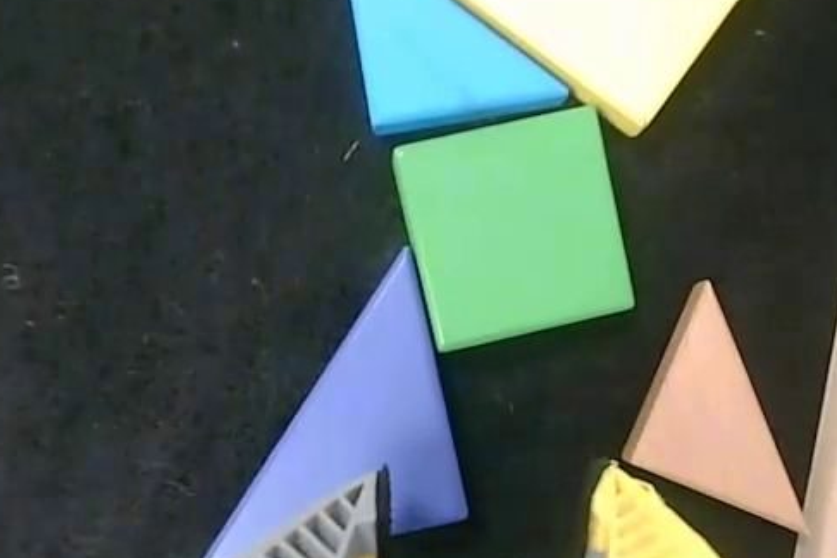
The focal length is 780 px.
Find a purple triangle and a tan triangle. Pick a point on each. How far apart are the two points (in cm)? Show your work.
Purple triangle: pixel (378, 422), depth ≈ 13.2 cm
Tan triangle: pixel (706, 414), depth ≈ 13.6 cm
Offset in the image plane ≈ 5.7 cm
Depth offset = 13.6 - 13.2 = 0.4 cm
Total distance = √(offset in the image plane² + depth offset²) = √(5.7² + 0.4²) = 5.7 cm
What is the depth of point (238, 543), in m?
0.131
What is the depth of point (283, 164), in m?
0.141
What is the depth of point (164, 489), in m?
0.141
